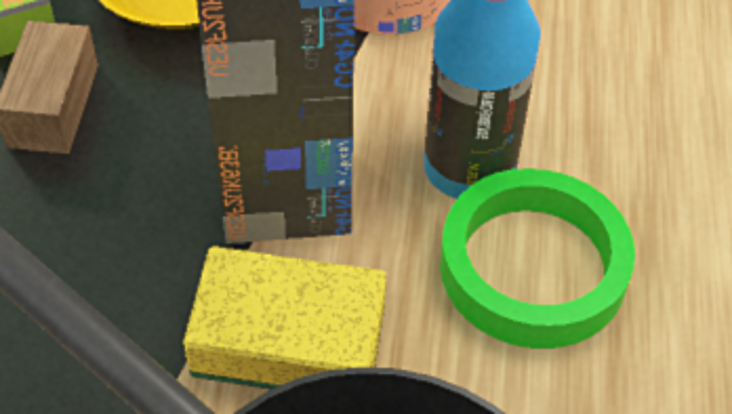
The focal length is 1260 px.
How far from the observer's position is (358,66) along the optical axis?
782 mm

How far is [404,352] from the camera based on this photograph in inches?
26.15

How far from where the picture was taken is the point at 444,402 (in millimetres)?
556

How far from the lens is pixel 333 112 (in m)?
0.620
